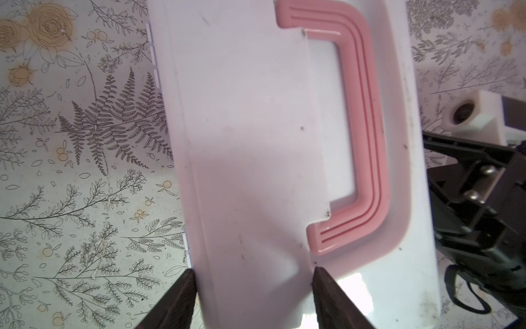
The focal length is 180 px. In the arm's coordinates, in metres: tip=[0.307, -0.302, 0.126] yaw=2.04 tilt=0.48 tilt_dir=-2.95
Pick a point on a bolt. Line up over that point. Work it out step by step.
Bolt: pixel (470, 194)
Going straight down, the gripper lands at: (253, 278)
Offset right in the picture ≈ 0.142 m
Offset up in the picture ≈ 0.037 m
Picture right, in the arm's axes = (cos(yaw), sin(yaw)) = (cos(2.04), sin(2.04)) = (-0.452, 0.892)
Picture up, in the arm's axes = (-sin(yaw), cos(yaw)) = (-0.892, -0.452)
Move = offset right × picture right + offset up × picture up = 0.142 × (-0.452, 0.892) + 0.037 × (-0.892, -0.452) = (-0.097, 0.110) m
New position = tip + move = (0.307, -0.302) + (-0.097, 0.110) = (0.210, -0.192) m
Distance to move = √((-0.097)² + 0.110²) = 0.147 m
Lined up already (within 0.02 m)? 0.147 ≥ 0.02, so no
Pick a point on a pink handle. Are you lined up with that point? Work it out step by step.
Pink handle: pixel (329, 19)
Going straight down, the gripper lands at: (253, 278)
Offset right in the picture ≈ 0.040 m
Offset up in the picture ≈ 0.125 m
Picture right, in the arm's axes = (cos(yaw), sin(yaw)) = (cos(2.04), sin(2.04)) = (-0.452, 0.892)
Picture up, in the arm's axes = (-sin(yaw), cos(yaw)) = (-0.892, -0.452)
Move = offset right × picture right + offset up × picture up = 0.040 × (-0.452, 0.892) + 0.125 × (-0.892, -0.452) = (-0.130, -0.021) m
New position = tip + move = (0.307, -0.302) + (-0.130, -0.021) = (0.177, -0.323) m
Distance to move = √((-0.130)² + (-0.021)²) = 0.132 m
Lined up (within 0.02 m)? 0.132 ≥ 0.02, so no
